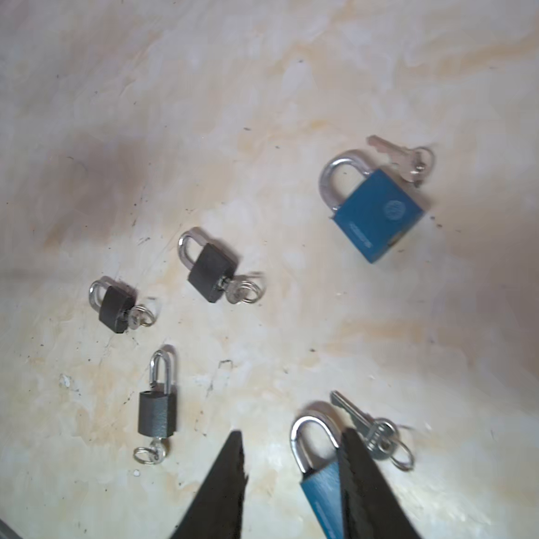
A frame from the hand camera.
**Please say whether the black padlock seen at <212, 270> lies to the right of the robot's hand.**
nope

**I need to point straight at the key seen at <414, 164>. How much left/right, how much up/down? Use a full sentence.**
For the TCP to aim directly at the key seen at <414, 164>, the required in-plane correction is 2.9 in to the right and 2.3 in up.

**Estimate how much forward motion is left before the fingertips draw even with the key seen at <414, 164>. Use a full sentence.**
Depth-wise, along the approach, the key seen at <414, 164> lies in front of the fingers by 4.7 in.

